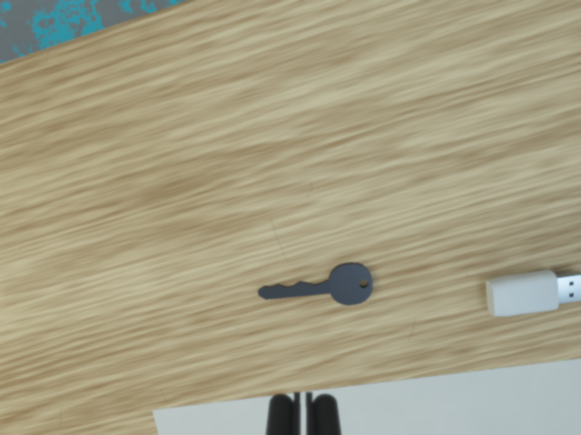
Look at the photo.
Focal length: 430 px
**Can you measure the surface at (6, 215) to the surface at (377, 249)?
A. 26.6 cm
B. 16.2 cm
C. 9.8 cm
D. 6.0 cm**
B

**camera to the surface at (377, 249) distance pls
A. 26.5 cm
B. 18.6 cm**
B

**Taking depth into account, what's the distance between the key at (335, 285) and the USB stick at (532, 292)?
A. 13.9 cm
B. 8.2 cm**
B

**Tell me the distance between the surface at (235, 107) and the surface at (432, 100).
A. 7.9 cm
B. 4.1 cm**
A

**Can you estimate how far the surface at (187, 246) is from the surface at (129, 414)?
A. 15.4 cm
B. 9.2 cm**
B

